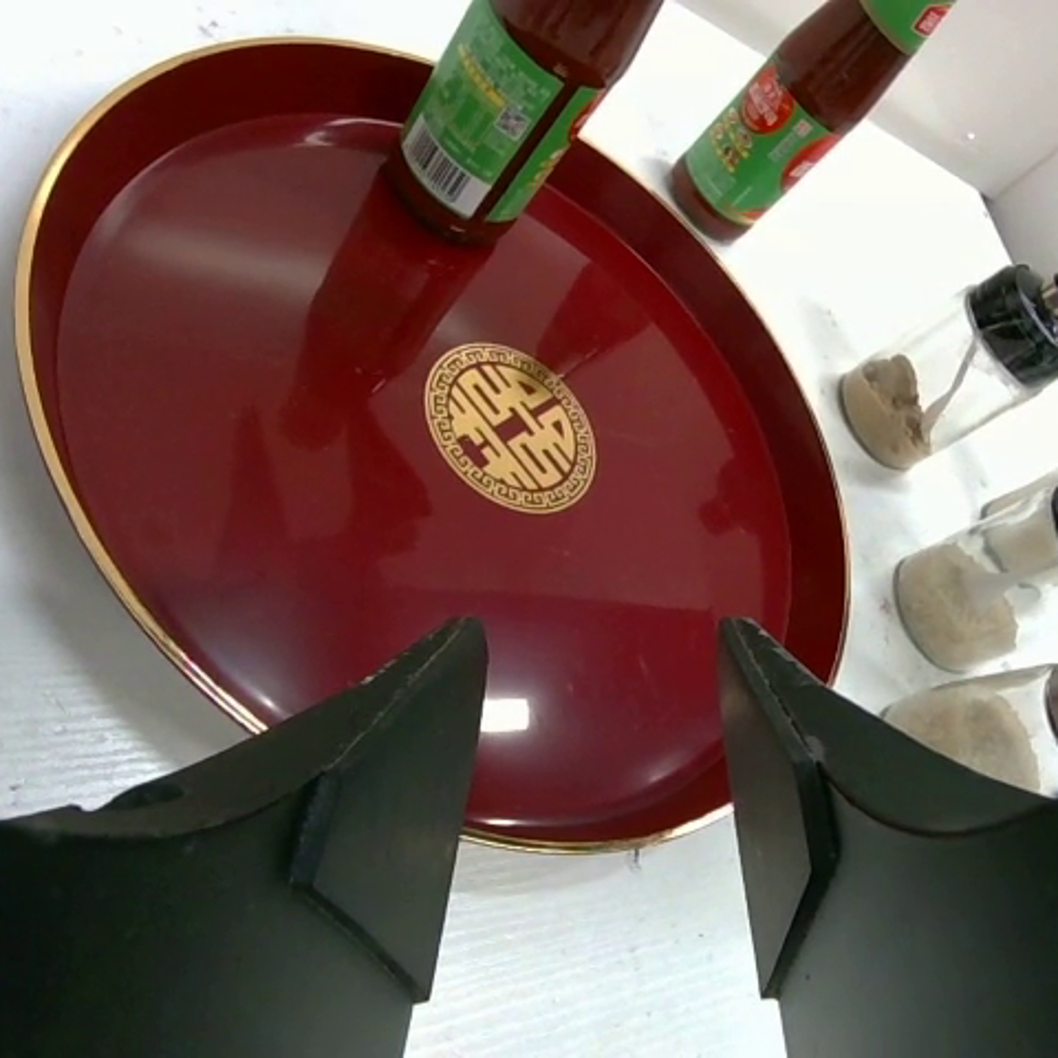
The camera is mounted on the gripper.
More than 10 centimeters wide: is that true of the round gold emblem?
No.
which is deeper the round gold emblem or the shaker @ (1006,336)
The shaker.
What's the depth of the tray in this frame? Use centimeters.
About 26.6 centimeters.
